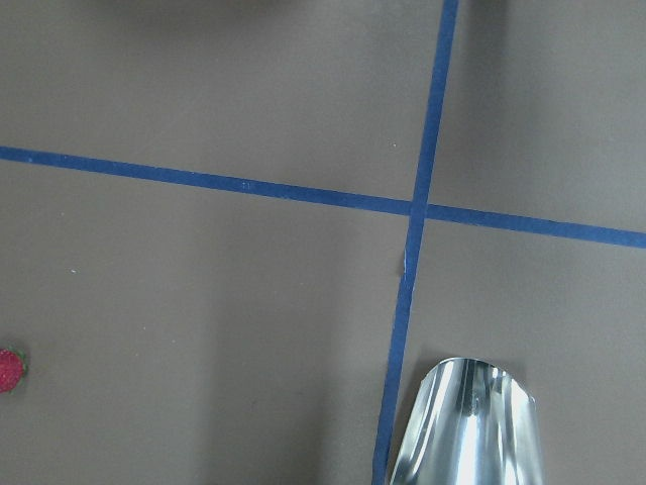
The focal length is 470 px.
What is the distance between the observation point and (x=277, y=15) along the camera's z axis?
0.326 meters

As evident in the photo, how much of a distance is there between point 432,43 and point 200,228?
20.4cm

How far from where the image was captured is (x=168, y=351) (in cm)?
33.7

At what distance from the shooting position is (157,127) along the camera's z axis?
1.103ft

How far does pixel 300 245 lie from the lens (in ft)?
1.068

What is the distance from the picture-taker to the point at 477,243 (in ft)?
1.025

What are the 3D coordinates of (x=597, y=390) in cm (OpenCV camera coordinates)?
(17.9, 9.8, 30.5)

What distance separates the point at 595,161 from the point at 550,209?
4.2cm

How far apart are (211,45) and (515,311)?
279 millimetres

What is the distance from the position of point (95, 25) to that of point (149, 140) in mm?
95

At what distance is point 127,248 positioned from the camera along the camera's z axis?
0.340m

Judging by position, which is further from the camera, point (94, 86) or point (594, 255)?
point (94, 86)

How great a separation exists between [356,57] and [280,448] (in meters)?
0.277

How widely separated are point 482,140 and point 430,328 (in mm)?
131

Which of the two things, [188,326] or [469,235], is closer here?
[469,235]

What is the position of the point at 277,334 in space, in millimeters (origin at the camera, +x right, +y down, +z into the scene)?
(-33, 66, 328)

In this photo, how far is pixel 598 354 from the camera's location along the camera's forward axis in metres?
0.305

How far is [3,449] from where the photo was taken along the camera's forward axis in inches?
13.85

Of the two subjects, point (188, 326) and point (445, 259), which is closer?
point (445, 259)

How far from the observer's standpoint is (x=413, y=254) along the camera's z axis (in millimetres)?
317

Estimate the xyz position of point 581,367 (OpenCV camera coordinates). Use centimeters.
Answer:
(16.9, 8.3, 30.6)
